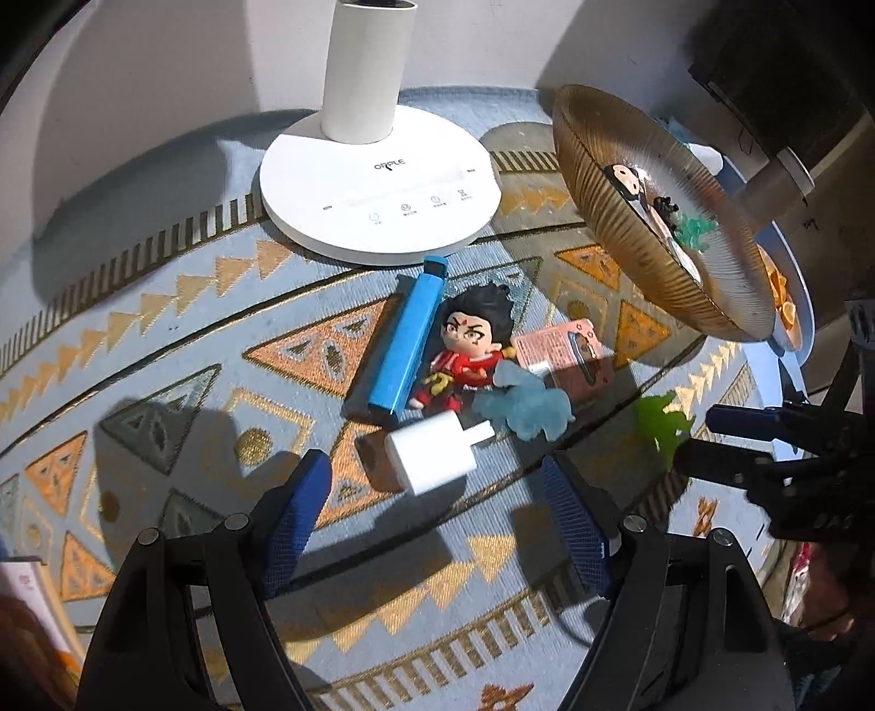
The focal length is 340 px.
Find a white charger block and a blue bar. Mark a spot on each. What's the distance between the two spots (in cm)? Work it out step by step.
White charger block: pixel (432, 458), depth ≈ 12.5 cm
Blue bar: pixel (408, 342), depth ≈ 14.2 cm
Gap across the image ≈ 4.6 cm
Depth gap = 14.2 − 12.5 = 1.7 cm
Total distance = √(gap across the image² + depth gap²) = √(4.6² + 1.7²) = 4.9 cm
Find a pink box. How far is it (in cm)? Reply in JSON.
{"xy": [564, 353], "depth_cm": 16.3}
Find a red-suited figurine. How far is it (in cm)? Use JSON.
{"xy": [465, 350], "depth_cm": 14.7}
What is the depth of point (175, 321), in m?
0.140
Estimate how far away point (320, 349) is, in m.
0.156
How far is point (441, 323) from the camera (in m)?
0.158
